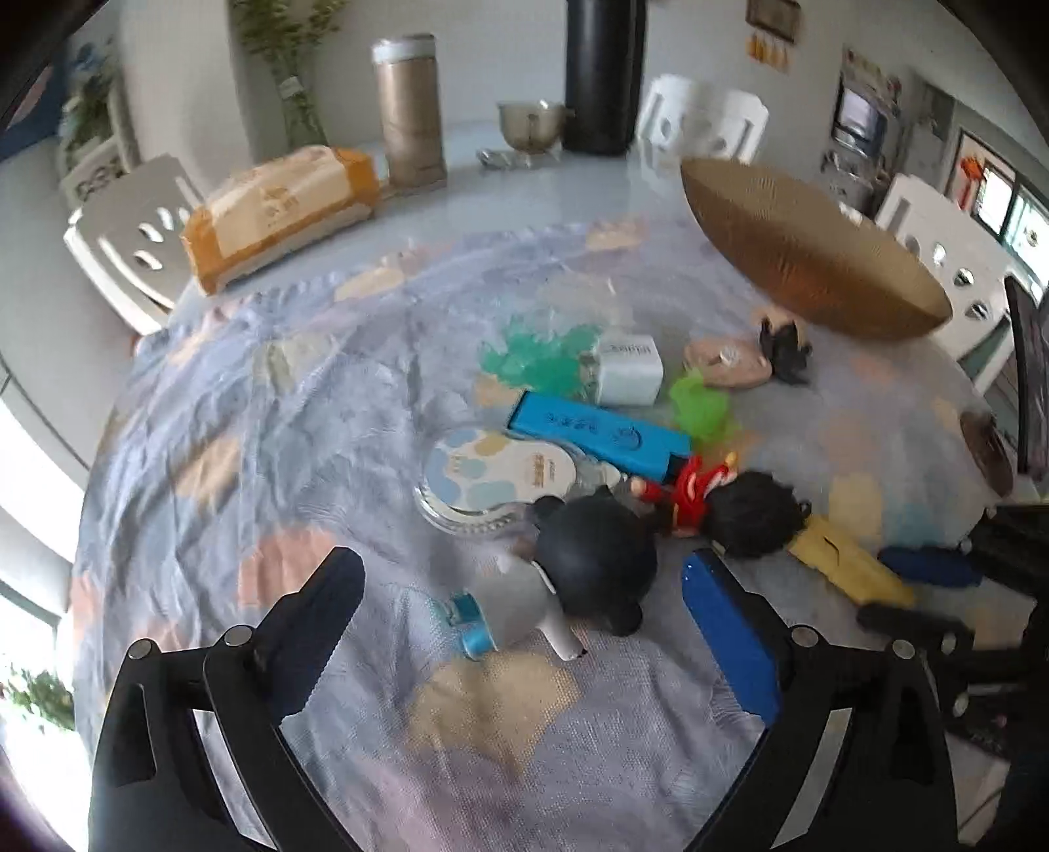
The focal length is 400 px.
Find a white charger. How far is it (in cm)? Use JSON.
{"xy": [627, 377], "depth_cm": 17.0}
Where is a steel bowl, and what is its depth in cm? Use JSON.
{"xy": [532, 122], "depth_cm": 45.0}
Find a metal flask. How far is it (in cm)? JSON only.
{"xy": [410, 112], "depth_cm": 31.3}
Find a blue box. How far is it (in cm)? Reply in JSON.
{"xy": [597, 433], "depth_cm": 16.3}
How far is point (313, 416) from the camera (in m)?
0.181
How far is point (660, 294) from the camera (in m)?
0.247
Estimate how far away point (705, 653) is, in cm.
11.8
